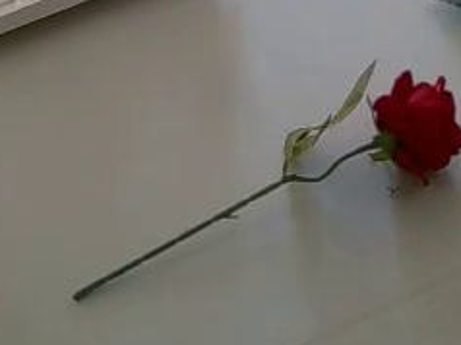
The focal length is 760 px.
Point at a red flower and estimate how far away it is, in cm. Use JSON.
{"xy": [423, 126], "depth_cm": 58.3}
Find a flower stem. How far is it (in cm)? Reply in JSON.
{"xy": [291, 179], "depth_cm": 64.7}
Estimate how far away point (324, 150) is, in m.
0.668
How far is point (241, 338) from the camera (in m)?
0.555
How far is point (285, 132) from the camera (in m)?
0.691
